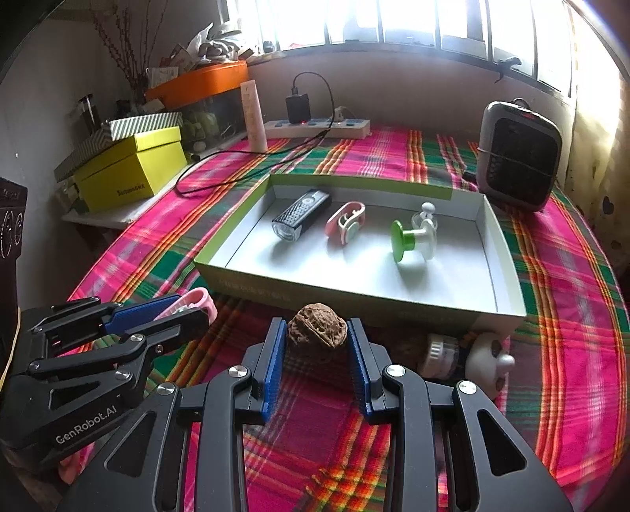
Query: Which is nearest the camera out of the point at (369, 452) and the point at (476, 97)?
A. the point at (476, 97) B. the point at (369, 452)
Result: B
Query: Give me the range from the camera to the point at (414, 130).
A. 28.2 inches B. 18.0 inches
Result: B
Query: closer one? the point at (473, 206) / the point at (292, 141)
A. the point at (473, 206) B. the point at (292, 141)
Result: A
